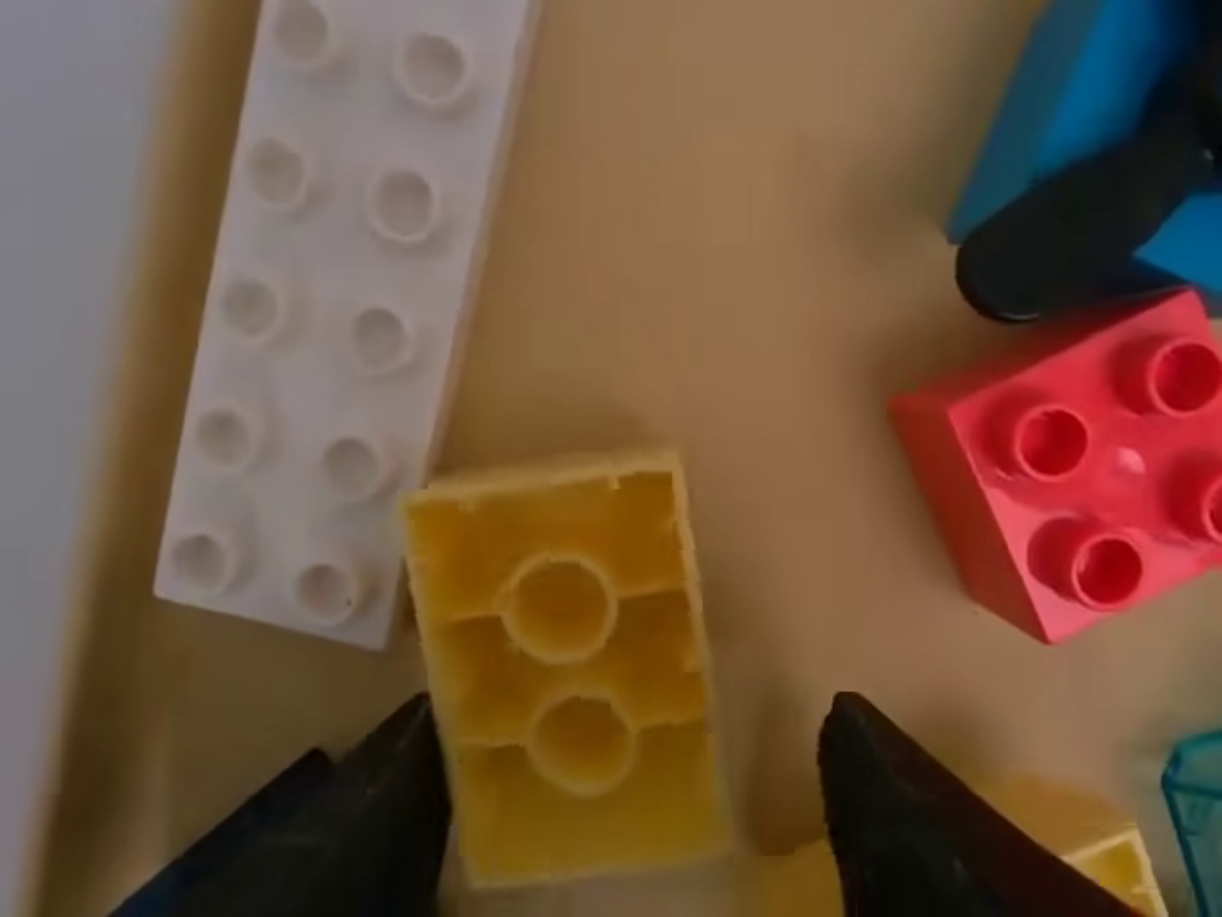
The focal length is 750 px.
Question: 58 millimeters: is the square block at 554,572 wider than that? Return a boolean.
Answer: false

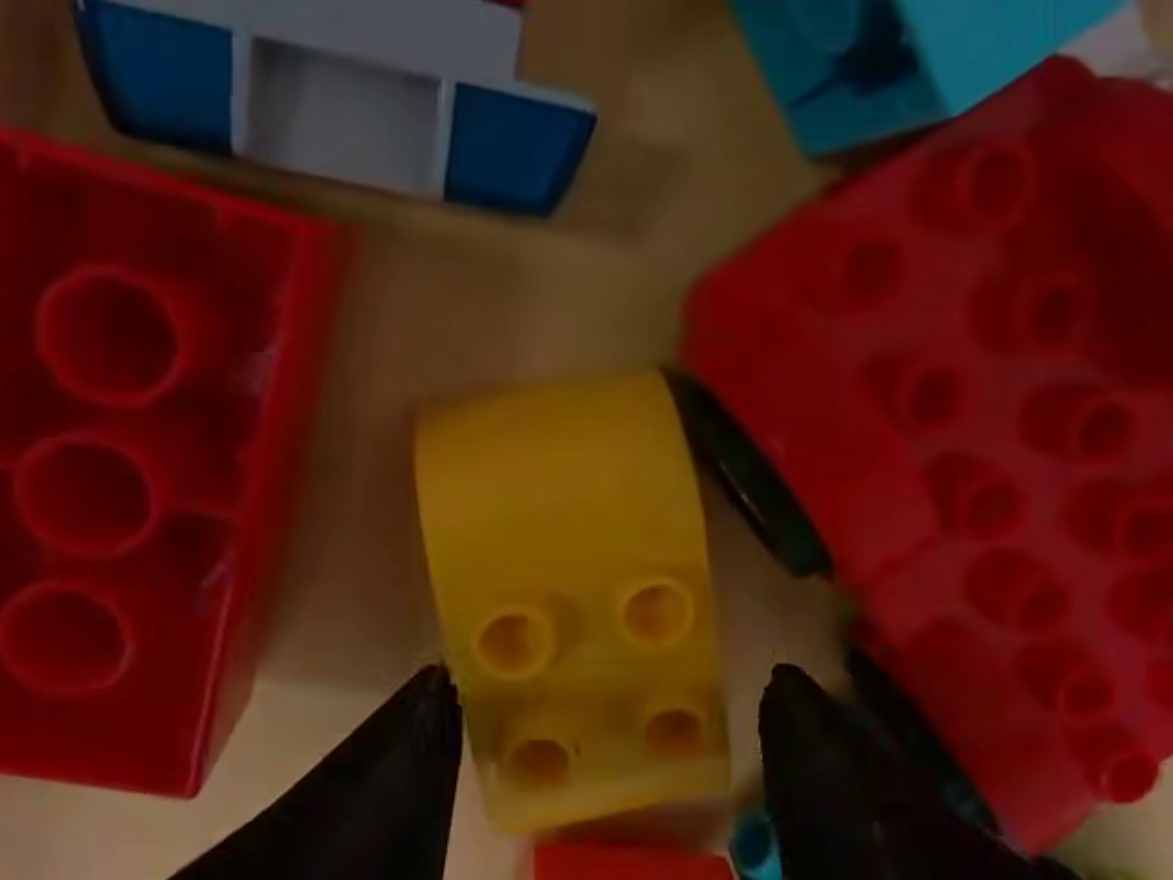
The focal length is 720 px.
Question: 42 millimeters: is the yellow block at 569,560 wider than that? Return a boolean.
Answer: false

